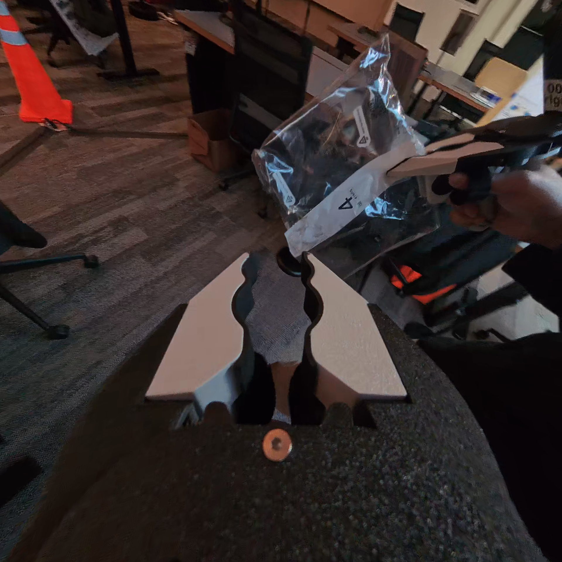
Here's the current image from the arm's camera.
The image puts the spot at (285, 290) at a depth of 1.5 m.
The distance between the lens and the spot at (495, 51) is 2.9 m.
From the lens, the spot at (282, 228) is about 1.8 m away.
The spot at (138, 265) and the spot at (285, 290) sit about 0.9 m from each other.
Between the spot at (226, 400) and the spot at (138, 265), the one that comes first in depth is the spot at (226, 400).
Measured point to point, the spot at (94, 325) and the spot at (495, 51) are 5.0 m apart.
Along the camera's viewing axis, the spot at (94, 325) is 1.1 m out.
